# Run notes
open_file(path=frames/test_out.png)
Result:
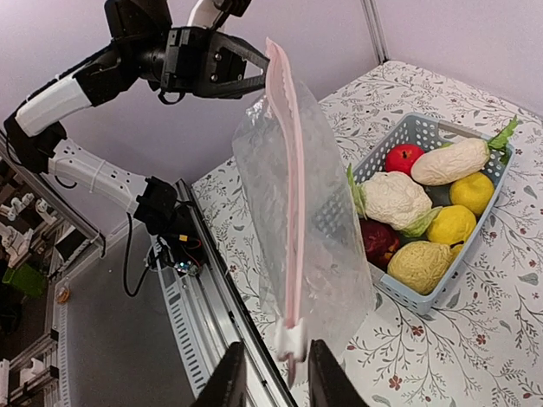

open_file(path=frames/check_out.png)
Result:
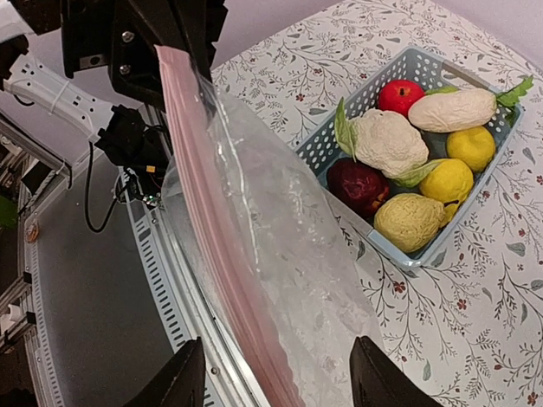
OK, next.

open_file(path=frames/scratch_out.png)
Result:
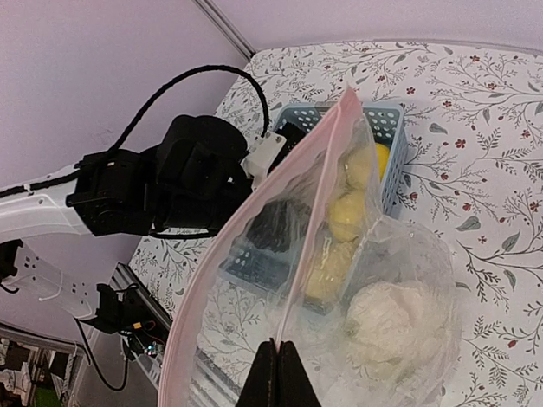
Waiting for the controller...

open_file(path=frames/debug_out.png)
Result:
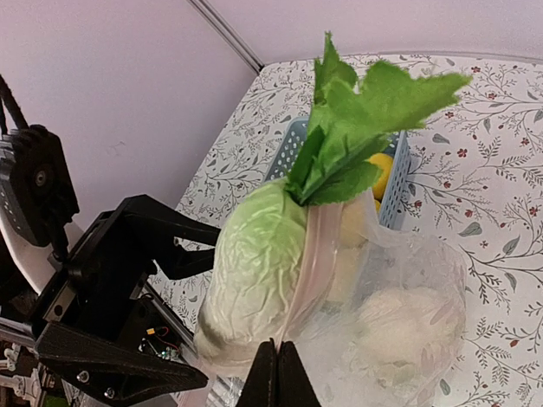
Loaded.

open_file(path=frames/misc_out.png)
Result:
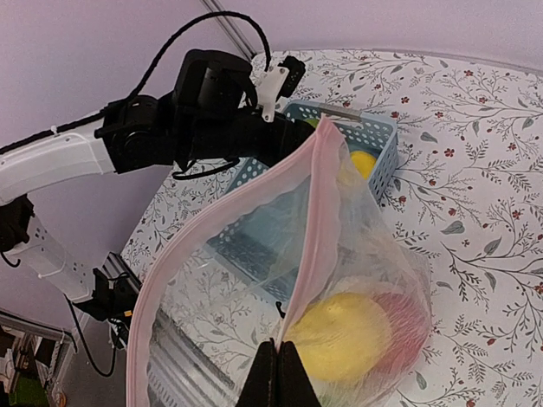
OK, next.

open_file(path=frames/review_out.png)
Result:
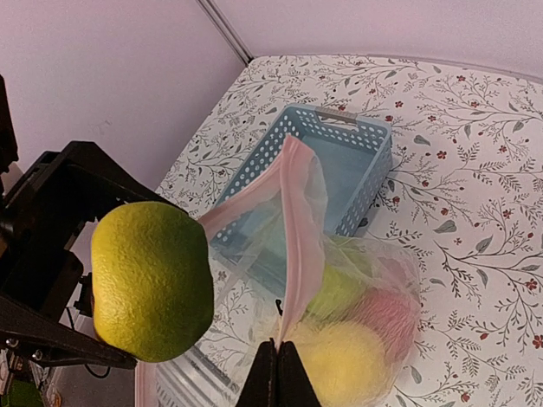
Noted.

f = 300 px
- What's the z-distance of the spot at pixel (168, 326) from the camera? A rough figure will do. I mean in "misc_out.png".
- It's roughly 52 cm from the lens.
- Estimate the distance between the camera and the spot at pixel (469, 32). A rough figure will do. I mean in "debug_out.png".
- It's 41 cm away.
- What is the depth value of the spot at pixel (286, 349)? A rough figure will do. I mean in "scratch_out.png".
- Close to 8 cm.
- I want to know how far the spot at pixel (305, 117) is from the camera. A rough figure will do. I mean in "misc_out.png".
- I'd estimate 50 cm.
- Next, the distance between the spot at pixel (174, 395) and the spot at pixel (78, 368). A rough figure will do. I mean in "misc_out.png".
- ~40 cm
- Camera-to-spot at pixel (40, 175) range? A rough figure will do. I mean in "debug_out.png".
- It's 11 cm away.
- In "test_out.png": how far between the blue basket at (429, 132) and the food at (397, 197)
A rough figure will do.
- Estimated: 19 cm.
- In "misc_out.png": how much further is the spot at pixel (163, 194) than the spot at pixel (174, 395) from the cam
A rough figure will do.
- Looks like 28 cm.
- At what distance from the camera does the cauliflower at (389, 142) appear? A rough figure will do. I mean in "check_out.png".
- Close to 32 cm.
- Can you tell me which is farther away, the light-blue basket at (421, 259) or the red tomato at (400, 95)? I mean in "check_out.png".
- That's the red tomato.
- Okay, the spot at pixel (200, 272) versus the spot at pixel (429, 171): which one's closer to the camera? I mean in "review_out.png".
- The spot at pixel (200, 272) is the nearer one.
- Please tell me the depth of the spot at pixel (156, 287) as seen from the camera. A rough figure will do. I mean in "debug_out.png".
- It's 66 cm away.
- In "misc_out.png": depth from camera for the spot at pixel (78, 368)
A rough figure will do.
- The spot at pixel (78, 368) sits about 60 cm away.
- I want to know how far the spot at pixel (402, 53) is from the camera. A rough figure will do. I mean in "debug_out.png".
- Depth: 54 cm.
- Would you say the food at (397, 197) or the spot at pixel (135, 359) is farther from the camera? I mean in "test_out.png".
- The farther one is the spot at pixel (135, 359).
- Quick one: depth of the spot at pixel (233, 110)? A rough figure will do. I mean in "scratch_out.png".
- Somewhere near 72 cm.
